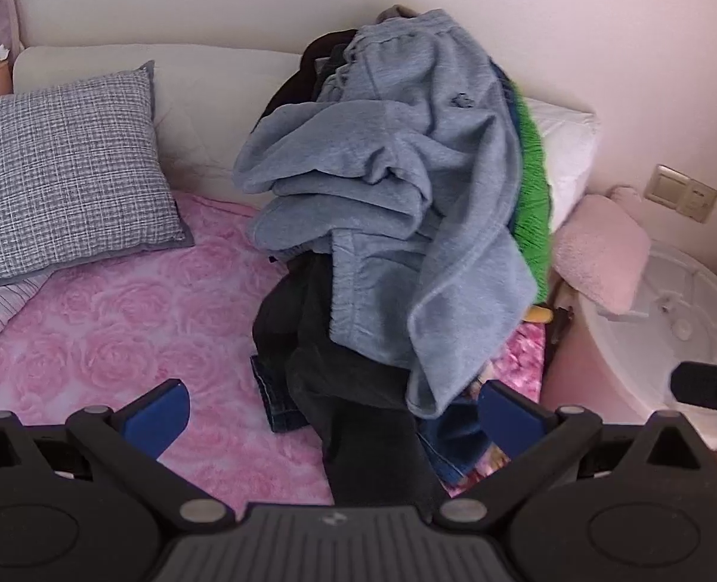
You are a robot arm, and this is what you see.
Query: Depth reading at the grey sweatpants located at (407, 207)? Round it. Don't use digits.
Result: fifty-one centimetres
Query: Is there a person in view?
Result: No, nobody is visible.
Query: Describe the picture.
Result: A gripper faces a pile of clothes, topped by light grey sweatpants, on a pink rose-patterned cover with a grey cushion to the left and a pink container to the right.
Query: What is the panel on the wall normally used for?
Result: Switching lights or supplying power.
